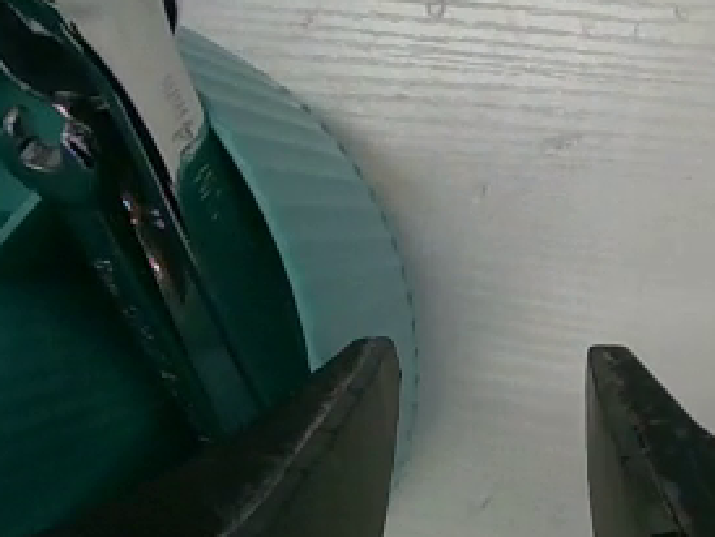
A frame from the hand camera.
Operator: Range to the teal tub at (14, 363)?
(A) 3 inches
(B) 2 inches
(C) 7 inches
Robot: (C) 7 inches
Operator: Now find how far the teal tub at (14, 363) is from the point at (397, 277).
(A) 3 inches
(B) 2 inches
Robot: (A) 3 inches
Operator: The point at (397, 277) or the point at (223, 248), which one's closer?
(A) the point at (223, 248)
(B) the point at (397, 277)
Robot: (A) the point at (223, 248)
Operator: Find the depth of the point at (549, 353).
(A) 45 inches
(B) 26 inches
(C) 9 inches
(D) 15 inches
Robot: (C) 9 inches
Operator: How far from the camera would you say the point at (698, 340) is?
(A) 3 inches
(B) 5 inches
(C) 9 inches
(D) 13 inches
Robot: (C) 9 inches
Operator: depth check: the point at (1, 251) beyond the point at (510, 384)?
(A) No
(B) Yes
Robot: (A) No
